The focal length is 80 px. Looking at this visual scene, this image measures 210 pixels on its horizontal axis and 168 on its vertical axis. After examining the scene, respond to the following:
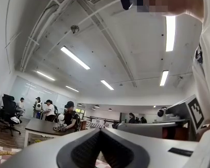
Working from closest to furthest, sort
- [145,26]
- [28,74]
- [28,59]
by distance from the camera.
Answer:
[145,26] < [28,59] < [28,74]

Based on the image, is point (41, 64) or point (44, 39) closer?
point (44, 39)

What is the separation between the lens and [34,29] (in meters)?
1.17

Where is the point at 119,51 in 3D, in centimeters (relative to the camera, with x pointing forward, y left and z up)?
(245.5, -47.0, 107.5)

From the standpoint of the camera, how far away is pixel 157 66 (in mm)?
2981

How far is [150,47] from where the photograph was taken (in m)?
2.29

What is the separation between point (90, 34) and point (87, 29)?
0.699 ft

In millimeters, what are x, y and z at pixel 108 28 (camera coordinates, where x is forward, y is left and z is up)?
(1924, -119, 1557)

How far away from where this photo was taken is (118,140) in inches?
2.71

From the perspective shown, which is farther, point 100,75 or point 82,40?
point 100,75

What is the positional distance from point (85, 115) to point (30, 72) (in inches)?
189.24

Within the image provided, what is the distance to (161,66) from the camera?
9.573ft

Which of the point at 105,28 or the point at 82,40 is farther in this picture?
the point at 82,40

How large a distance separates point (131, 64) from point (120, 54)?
89.7 centimetres

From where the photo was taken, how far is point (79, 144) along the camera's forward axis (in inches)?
2.29

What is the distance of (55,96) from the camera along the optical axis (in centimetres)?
462.3

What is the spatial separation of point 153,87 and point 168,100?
1160 mm

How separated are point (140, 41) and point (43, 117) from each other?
18.474 feet

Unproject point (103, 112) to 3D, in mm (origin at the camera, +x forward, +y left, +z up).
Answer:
(5248, 66, -2027)

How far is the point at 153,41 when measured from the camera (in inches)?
80.30

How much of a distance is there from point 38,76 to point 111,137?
18.703 ft

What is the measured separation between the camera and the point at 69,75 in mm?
5223

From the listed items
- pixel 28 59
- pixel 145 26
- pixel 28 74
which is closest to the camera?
pixel 145 26
